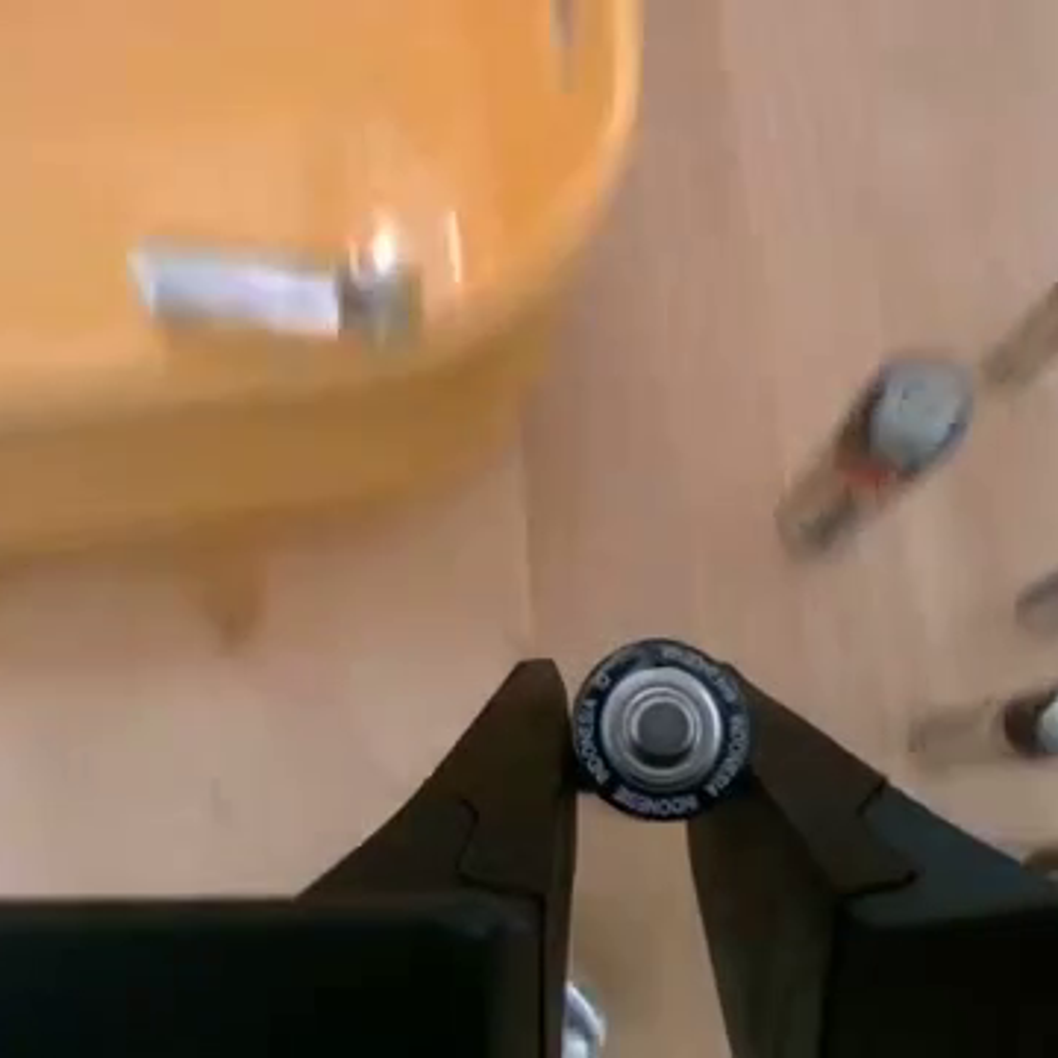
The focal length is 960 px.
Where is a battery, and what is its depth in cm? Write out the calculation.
Position in the image: (912, 412)
Edges: (838, 427), (909, 484)
Span in the image = √((909 − 838)² + (484 − 427)²) = 91 px
Physical span ≈ 1.2 cm
Depth = focal length × physical span ÷ span in the image = 960 × 1.2 ÷ 91 = 12.7 cm
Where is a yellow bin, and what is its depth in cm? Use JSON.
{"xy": [89, 268], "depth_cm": 17.9}
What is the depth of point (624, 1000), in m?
0.148
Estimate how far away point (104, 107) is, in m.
0.190
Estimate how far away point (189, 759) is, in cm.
15.7
